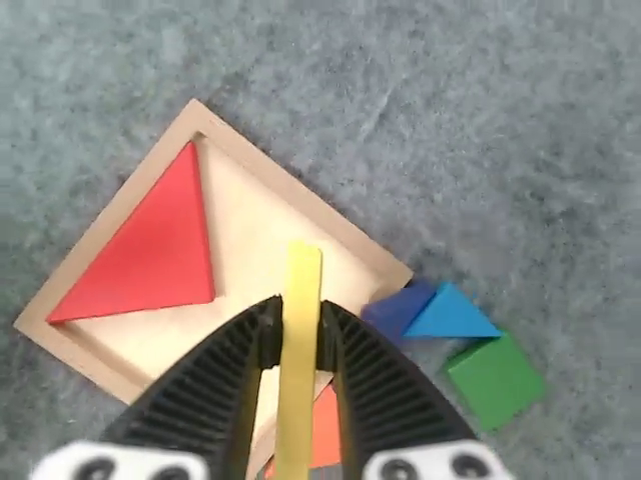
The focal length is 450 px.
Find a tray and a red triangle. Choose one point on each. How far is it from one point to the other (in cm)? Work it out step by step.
Tray: pixel (291, 180), depth ~ 20.4 cm
Red triangle: pixel (151, 251), depth ~ 19.5 cm
Offset in the image plane ~ 6.7 cm
Depth offset = 20.4 - 19.5 = 0.9 cm
Distance = sqrt(offset in the image plane**2 + depth offset**2) = sqrt(6.7**2 + 0.9**2) = 6.8 cm
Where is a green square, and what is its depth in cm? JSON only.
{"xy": [496, 378], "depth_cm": 21.1}
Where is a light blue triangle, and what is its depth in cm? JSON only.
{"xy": [451, 315], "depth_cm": 20.7}
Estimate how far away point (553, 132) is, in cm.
21.7
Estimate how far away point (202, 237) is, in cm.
19.8
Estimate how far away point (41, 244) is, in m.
0.200
